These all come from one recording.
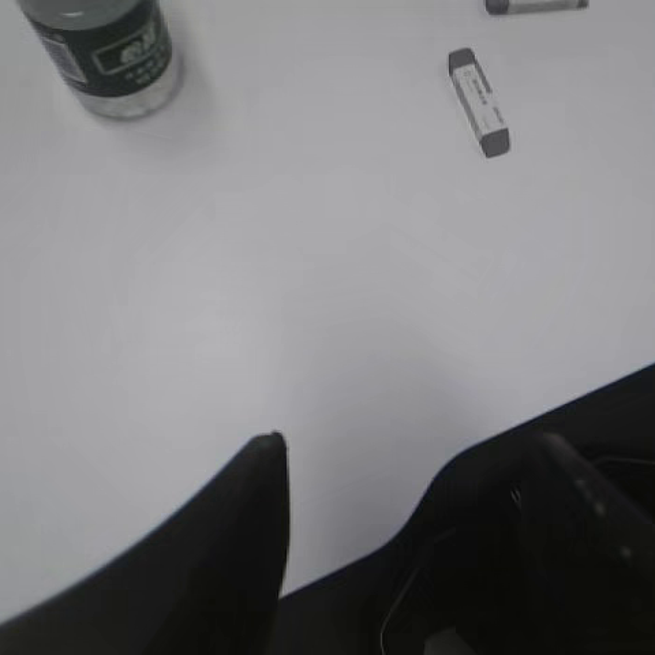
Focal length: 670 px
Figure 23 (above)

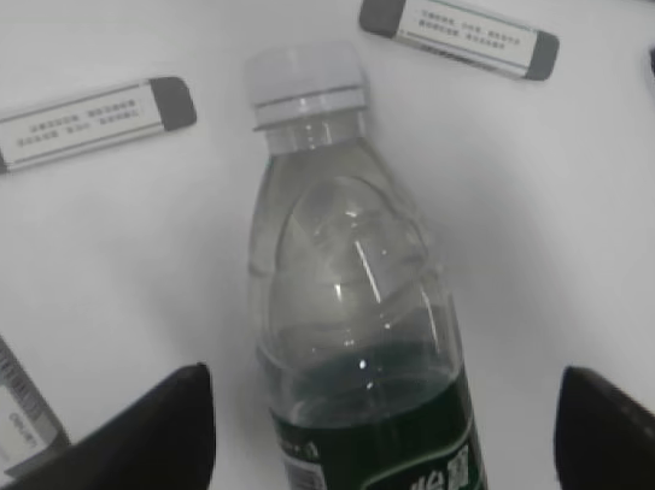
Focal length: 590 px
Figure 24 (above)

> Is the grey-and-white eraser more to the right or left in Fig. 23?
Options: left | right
right
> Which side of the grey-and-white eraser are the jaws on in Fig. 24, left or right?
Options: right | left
right
